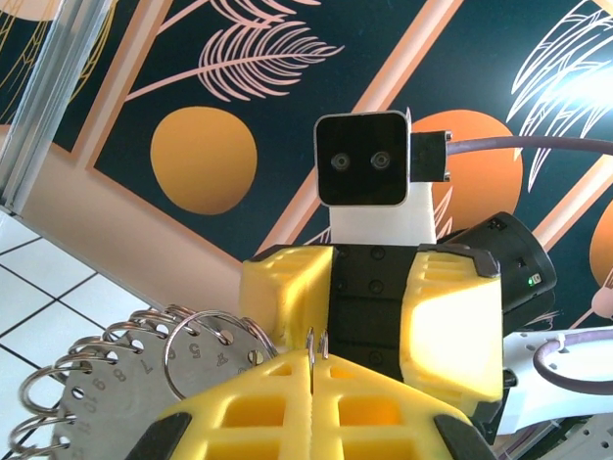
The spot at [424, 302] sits 9.4 cm from the camera.
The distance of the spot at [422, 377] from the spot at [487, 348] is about 2.3 cm.
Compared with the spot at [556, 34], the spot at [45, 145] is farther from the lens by 9.5 cm.
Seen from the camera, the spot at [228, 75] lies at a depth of 58.9 cm.
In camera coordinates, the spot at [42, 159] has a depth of 64.2 cm.
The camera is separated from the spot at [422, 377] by 9.4 cm.
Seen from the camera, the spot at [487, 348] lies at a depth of 10.4 cm.
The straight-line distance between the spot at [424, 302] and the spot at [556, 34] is 61.8 cm.
